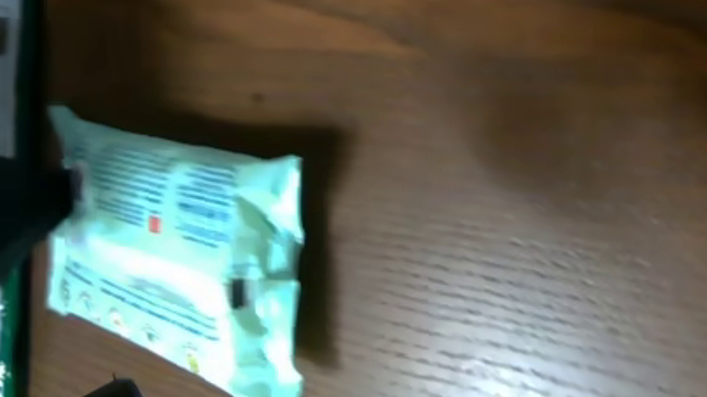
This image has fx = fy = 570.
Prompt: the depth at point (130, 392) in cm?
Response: 9.7 cm.

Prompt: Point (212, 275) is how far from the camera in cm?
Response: 18.8 cm.

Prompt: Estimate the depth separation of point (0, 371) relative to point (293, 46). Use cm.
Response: 8.1 cm.

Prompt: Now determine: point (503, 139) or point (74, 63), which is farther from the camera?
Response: Point (74, 63).

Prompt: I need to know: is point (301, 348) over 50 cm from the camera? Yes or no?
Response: No.

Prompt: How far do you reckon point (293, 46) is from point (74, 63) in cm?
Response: 10.3 cm.

